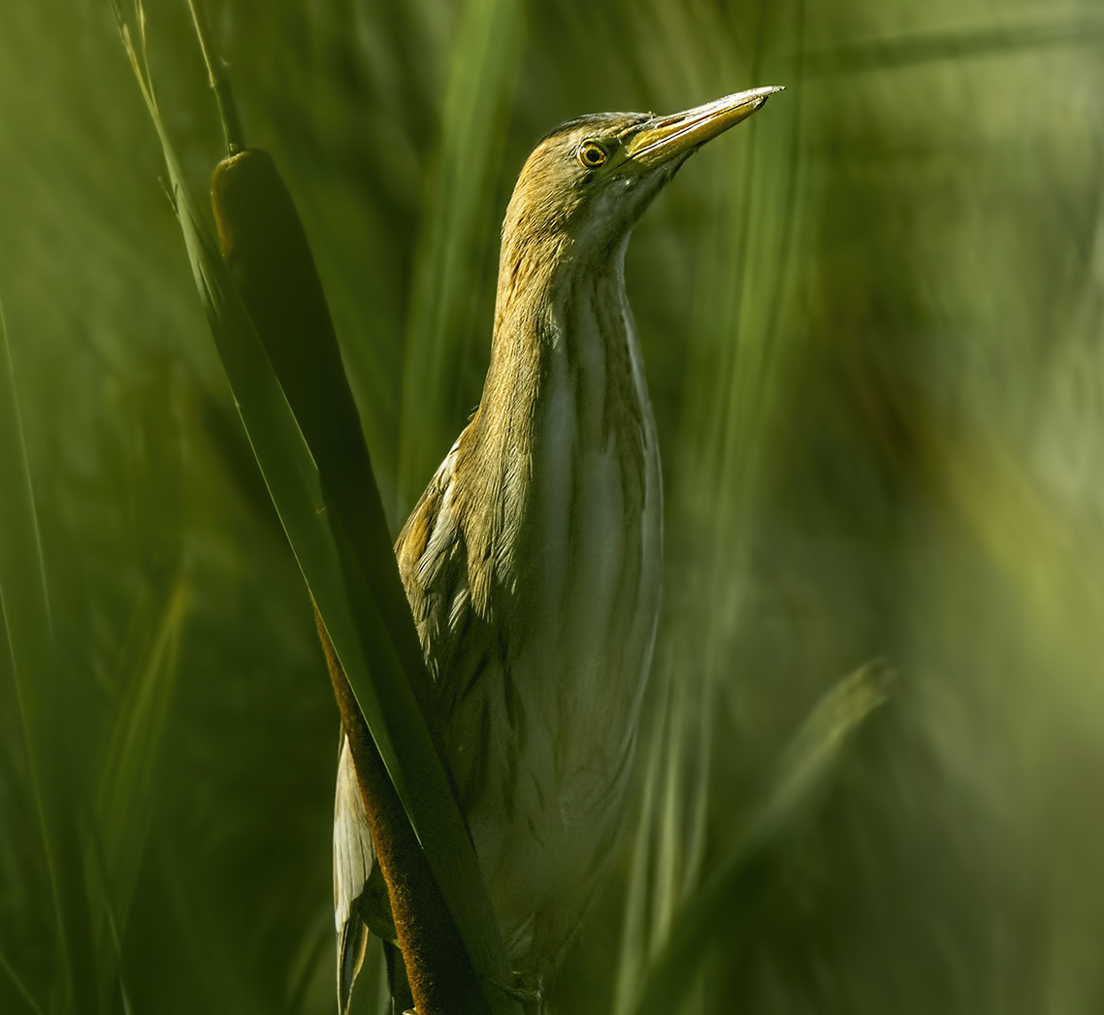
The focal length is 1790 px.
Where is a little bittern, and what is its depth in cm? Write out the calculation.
Pixel: (546, 544)
Opposite edges: (513, 962), (613, 114)
Apparent span = sqrt((613 - 513)^2 + (962 - 114)^2) = 854 px
Real span ≈ 27.6 cm
Depth = focal length * real span / apparent span = 1790 * 27.6 / 854 = 57.9 cm
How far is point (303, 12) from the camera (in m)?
0.706
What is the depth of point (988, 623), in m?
0.625
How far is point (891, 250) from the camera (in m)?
0.722
